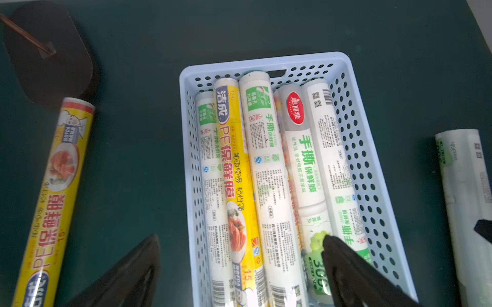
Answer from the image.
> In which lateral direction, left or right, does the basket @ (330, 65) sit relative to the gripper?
right
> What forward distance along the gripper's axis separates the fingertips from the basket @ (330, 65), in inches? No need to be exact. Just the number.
9
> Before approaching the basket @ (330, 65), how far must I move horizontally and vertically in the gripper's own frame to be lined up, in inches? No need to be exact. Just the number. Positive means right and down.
5, -3
